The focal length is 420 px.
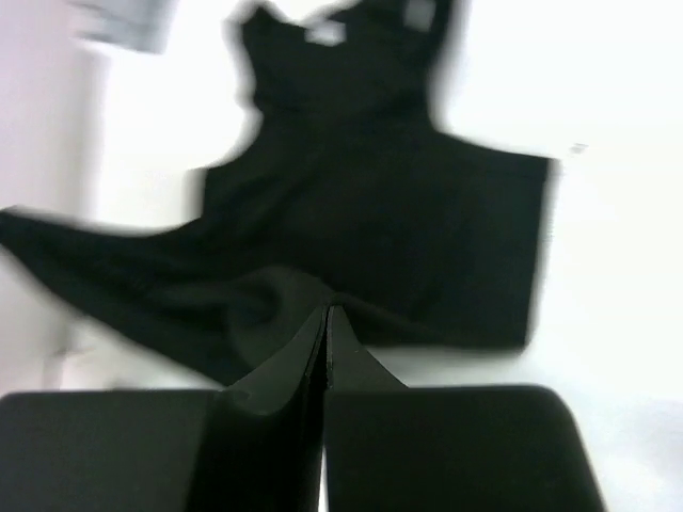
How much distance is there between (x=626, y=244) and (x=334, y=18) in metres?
0.321

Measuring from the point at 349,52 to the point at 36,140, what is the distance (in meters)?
0.600

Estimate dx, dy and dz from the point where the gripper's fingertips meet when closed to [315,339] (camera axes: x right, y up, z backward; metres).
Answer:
(-0.002, -0.002, 0.039)

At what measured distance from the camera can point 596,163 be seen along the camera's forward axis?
0.855ft

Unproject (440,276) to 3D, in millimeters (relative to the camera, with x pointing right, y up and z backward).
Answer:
(71, -13, -310)

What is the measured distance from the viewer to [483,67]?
0.308m

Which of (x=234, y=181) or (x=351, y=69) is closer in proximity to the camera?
(x=351, y=69)

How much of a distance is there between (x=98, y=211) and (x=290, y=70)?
1.439ft

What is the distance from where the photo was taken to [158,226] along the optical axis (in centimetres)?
55.6

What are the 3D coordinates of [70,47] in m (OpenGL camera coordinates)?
(-0.475, 0.370, -0.722)

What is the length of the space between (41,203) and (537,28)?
0.767 metres

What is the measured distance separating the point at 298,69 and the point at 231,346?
10.74 inches

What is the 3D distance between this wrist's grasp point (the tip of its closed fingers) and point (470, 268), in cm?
17.9

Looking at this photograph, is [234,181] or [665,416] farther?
[234,181]

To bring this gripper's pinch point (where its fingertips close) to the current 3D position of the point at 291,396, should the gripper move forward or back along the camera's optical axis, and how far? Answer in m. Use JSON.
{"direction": "back", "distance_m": 0.075}

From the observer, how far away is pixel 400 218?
33.5cm

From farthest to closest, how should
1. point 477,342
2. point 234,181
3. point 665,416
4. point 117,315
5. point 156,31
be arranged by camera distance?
point 156,31 > point 234,181 > point 117,315 > point 477,342 > point 665,416

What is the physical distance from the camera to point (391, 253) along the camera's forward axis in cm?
33.5

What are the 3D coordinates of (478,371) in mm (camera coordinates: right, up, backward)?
(95, -79, -294)

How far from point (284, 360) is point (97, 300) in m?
0.308

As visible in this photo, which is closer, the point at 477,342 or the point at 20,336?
the point at 477,342

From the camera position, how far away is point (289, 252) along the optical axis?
38.5cm

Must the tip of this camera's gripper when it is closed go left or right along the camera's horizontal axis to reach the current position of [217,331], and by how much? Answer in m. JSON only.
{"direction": "left", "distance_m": 0.099}

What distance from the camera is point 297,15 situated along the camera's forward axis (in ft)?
1.406

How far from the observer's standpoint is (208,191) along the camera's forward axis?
0.465 m

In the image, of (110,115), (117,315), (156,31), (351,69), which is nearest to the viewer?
(117,315)

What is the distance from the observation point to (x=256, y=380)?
8.4cm
